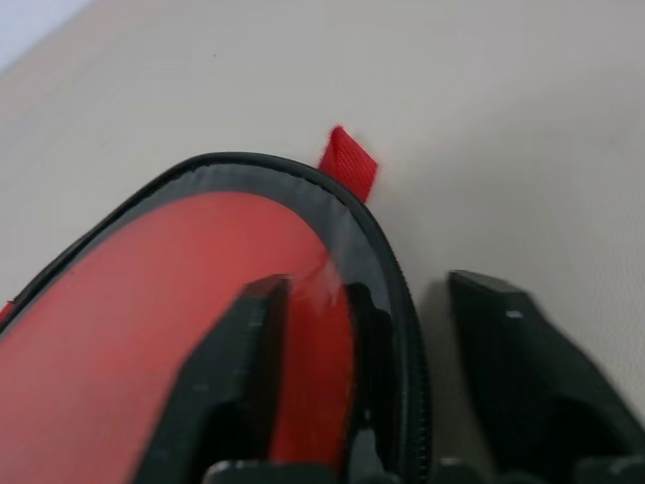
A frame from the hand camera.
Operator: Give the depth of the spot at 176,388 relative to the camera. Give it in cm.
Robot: 6 cm
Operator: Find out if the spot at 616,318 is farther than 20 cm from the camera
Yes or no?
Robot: no
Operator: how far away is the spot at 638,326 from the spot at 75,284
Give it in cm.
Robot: 20 cm
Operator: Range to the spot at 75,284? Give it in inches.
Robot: 7 in
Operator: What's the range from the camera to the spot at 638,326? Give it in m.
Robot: 0.09 m
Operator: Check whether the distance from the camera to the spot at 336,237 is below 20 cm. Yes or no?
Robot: yes
